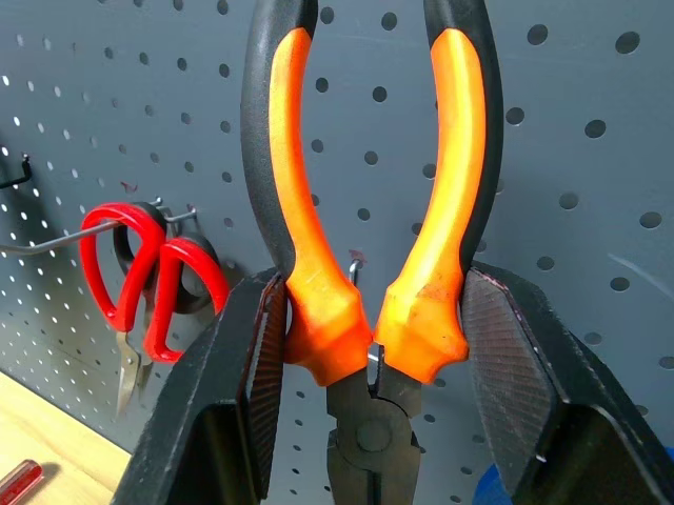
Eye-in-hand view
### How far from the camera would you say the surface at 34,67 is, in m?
0.252 metres

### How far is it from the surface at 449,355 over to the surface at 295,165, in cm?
5.1 centimetres

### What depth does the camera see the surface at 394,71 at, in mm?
163 millimetres

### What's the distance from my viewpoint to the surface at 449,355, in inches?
3.5 inches

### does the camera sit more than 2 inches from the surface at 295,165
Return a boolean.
true

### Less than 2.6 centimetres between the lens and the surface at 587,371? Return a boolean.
false

